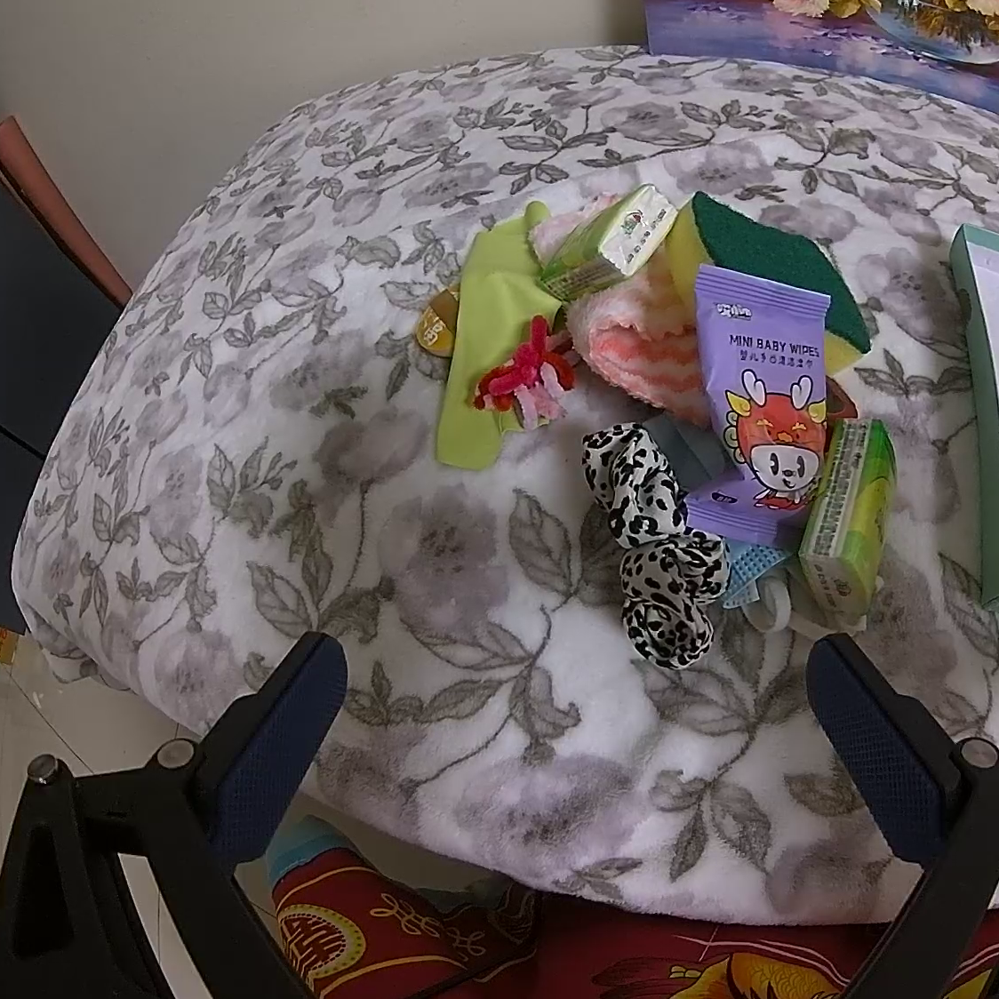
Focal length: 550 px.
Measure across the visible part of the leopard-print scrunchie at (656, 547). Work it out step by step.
Actual size: about 9.1 cm
Edges: (632, 422), (696, 663)
Size in pixels = sqrt((696 - 632)^2 + (663 - 422)^2) = 249 px
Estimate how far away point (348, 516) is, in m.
0.260
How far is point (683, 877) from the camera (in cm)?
16.7
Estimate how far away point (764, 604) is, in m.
0.207
